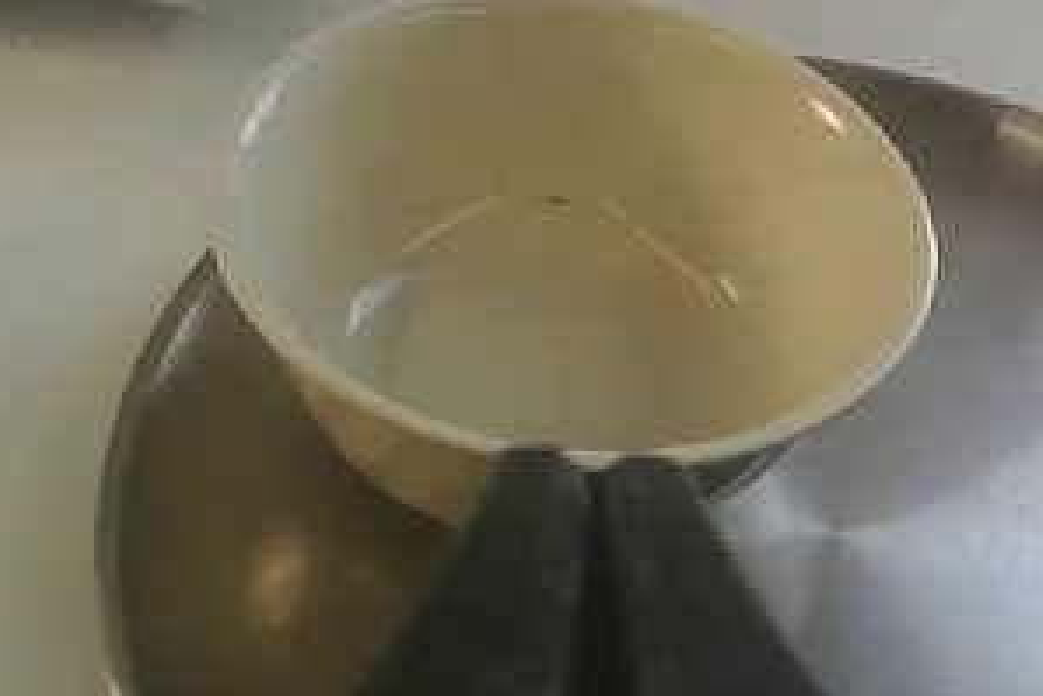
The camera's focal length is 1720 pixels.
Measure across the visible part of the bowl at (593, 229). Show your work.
Physical span ≈ 12.0 cm
Edge pixels: (232, 294), (917, 188)
Span in pixels = √((917 − 232)² + (294 − 188)²) = 693 px
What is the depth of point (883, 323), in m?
0.282
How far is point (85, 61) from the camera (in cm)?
40.6
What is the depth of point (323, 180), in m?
0.324
